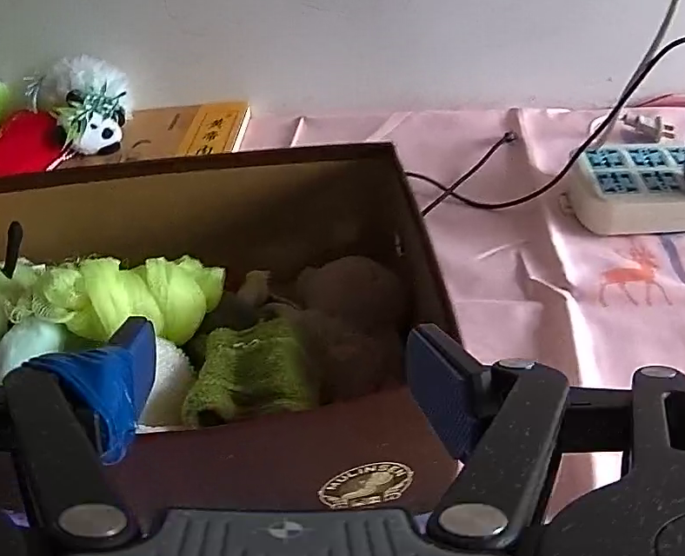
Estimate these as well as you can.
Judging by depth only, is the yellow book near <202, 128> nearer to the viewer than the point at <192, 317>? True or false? false
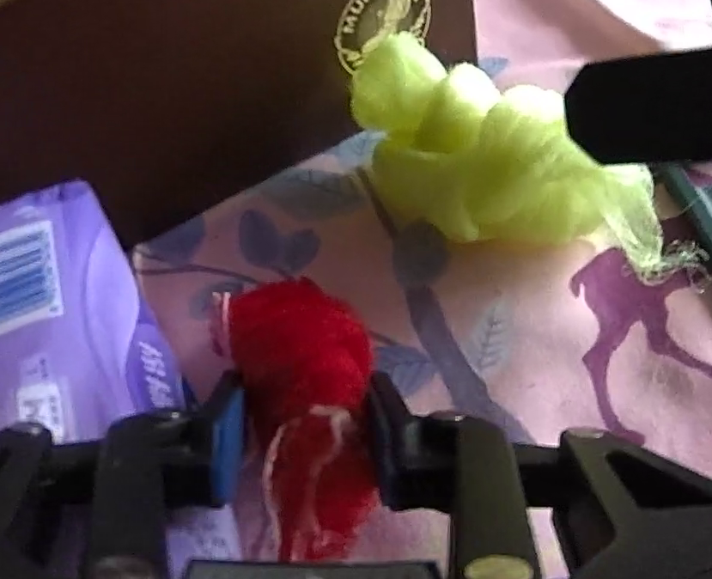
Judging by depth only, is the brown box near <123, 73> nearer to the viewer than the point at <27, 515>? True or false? false
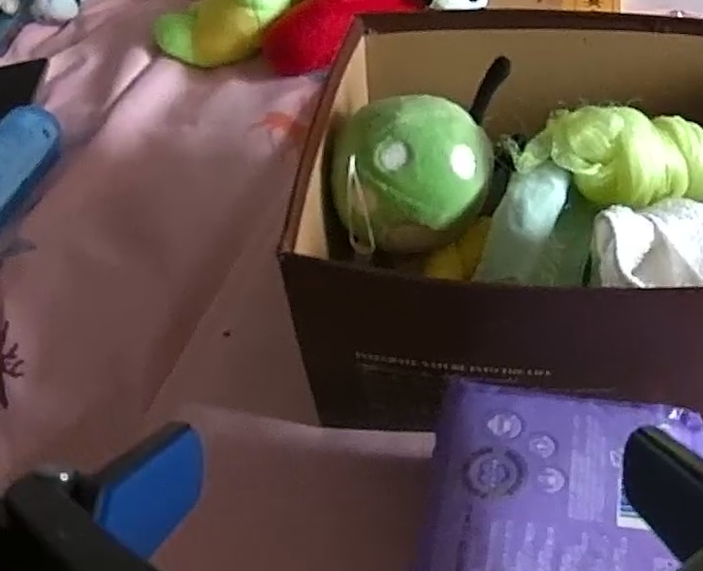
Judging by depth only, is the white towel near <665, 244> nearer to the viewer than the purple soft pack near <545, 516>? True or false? false
